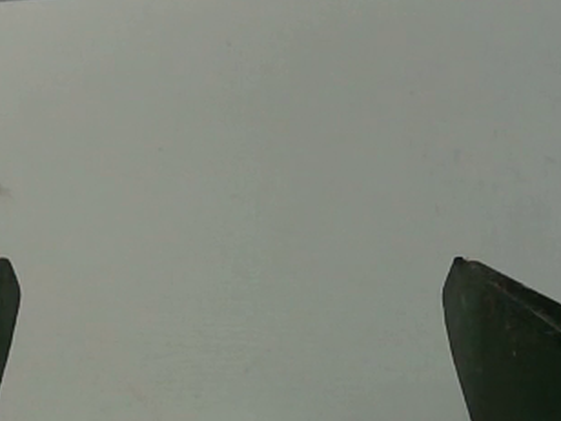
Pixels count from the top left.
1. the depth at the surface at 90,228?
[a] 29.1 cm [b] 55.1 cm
[b] 55.1 cm
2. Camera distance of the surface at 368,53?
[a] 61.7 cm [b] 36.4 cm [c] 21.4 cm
[a] 61.7 cm
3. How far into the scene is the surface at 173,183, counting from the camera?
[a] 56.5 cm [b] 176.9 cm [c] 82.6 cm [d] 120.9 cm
[a] 56.5 cm
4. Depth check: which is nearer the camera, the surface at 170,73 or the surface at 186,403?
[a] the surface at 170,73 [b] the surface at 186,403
[b] the surface at 186,403
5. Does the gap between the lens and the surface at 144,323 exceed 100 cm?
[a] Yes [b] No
[b] No
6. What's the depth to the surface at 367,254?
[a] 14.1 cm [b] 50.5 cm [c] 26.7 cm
[b] 50.5 cm
